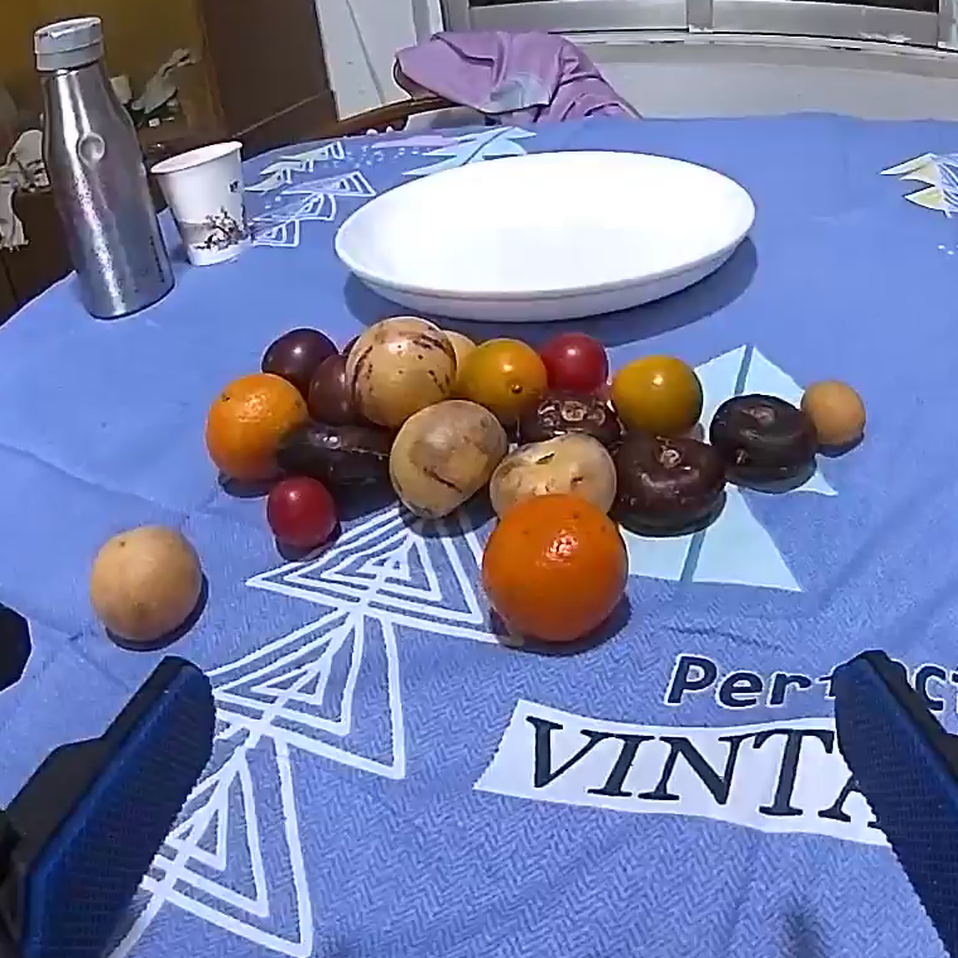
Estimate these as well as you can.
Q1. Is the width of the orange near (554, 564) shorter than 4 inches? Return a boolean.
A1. true

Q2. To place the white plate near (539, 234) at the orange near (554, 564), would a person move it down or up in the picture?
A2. down

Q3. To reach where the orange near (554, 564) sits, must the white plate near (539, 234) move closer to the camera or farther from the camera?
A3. closer

